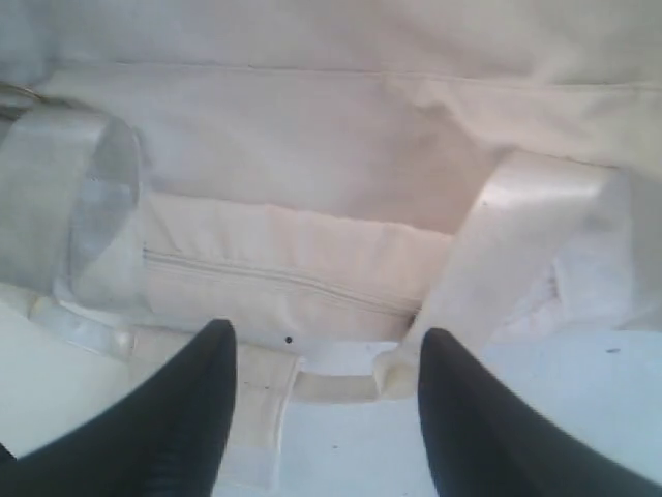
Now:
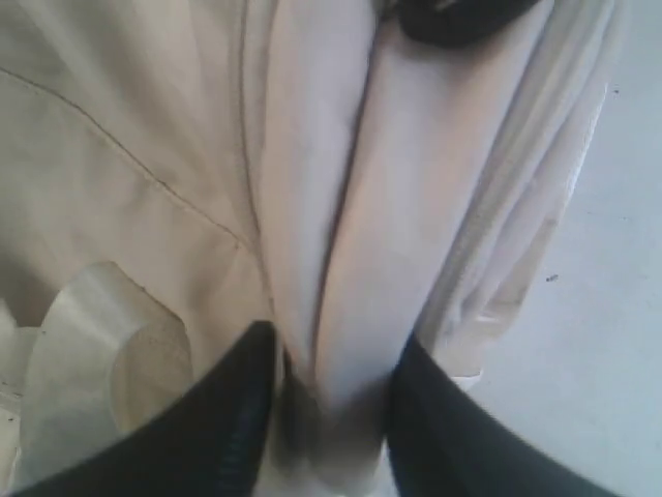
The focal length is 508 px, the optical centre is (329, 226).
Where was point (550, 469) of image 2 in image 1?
on the gripper
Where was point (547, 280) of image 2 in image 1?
[609, 351]
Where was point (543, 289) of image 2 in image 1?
[602, 358]
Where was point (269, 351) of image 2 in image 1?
on the gripper
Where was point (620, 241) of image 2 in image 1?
out of view
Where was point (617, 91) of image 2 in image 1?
out of view
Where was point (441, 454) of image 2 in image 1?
on the gripper
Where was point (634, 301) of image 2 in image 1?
out of view
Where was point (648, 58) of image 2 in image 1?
out of view
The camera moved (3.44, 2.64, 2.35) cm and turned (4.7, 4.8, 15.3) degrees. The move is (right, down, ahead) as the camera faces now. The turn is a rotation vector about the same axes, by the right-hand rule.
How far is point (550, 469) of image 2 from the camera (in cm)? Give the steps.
In image 1: it moves with the camera, so can't triangulate
Depth ≈ 6.7 cm
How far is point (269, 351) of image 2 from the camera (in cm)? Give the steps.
In image 1: it moves with the camera, so can't triangulate
Depth ≈ 10.5 cm
